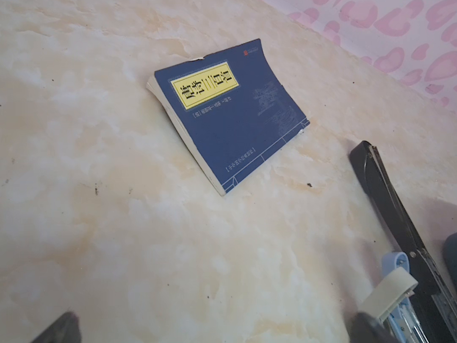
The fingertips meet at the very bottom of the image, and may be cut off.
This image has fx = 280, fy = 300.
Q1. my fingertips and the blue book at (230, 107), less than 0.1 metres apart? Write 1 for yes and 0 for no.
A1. 0

